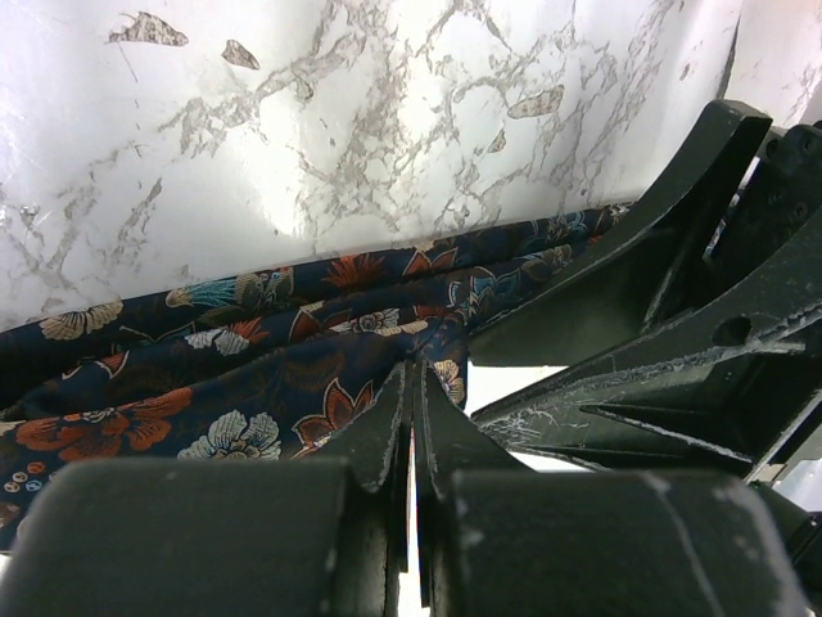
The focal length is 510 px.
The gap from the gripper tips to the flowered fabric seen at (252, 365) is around 1.8 inches.
